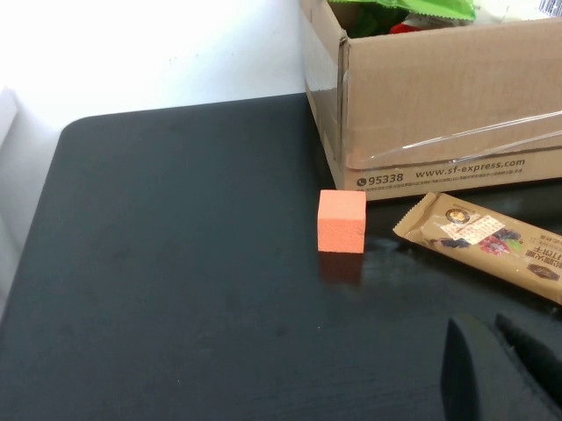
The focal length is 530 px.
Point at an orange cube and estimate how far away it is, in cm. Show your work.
Location: (342, 220)
Edge pixels: (339, 253), (343, 191)
Apparent size = √((343 - 339)² + (253 - 191)²) = 62 px
True size ≈ 4.8 cm
Distance = focal length · true size / apparent size = 530 · 4.8 / 62 = 41.0 cm
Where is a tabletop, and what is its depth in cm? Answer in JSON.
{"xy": [176, 263], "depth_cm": 41.2}
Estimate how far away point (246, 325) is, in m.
0.36
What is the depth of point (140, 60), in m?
0.57
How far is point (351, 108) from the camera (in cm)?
38.2
